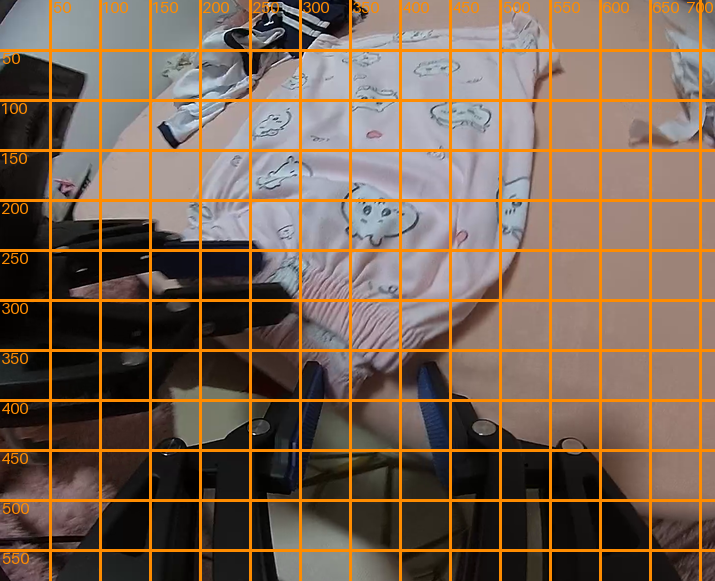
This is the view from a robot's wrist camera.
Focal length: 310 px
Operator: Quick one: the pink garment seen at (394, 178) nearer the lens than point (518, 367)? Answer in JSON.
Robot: {"value": false}
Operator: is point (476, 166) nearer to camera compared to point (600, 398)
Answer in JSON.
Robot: {"value": false}
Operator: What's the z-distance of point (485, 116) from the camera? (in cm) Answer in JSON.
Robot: {"value_cm": 16.2}
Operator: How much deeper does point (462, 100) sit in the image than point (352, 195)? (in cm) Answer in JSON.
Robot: {"value_cm": 2.8}
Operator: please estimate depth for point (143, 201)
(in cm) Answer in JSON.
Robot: {"value_cm": 30.4}
